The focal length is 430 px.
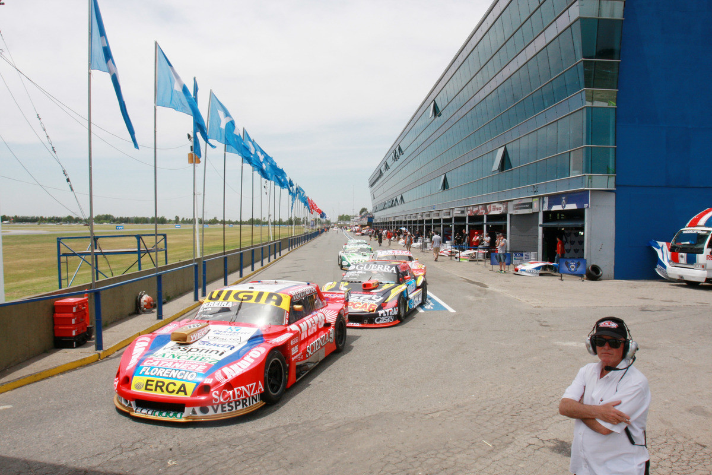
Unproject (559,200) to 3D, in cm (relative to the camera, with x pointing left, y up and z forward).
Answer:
(-1039, 189, 2195)

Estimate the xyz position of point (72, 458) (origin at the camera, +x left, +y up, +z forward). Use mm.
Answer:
(2694, -2091, 4086)

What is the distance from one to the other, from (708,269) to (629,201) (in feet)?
16.1

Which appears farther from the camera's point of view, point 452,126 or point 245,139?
point 452,126

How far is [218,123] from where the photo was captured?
1858cm

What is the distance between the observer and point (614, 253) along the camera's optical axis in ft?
65.0

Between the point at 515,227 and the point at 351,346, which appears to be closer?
the point at 351,346

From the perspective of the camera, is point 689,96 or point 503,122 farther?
point 503,122

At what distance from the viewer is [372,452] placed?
4.20 meters

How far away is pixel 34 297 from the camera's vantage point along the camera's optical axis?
805 cm

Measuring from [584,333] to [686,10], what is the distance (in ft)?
65.0

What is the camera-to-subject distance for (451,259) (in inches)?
1231

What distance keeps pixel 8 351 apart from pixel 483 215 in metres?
31.7

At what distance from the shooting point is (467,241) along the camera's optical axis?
36125mm

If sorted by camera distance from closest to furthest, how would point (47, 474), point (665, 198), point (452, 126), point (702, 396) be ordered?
1. point (47, 474)
2. point (702, 396)
3. point (665, 198)
4. point (452, 126)

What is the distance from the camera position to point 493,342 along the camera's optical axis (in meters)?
8.52

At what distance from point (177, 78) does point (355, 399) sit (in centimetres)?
1248

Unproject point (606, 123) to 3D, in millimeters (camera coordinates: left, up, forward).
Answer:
(-11561, 5267, 19859)

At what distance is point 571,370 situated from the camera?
22.1 ft

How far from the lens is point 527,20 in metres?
25.1

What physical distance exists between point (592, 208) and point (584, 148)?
2823 mm

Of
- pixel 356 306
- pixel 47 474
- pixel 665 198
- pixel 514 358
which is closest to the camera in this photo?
pixel 47 474

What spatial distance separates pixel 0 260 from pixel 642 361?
11.2m
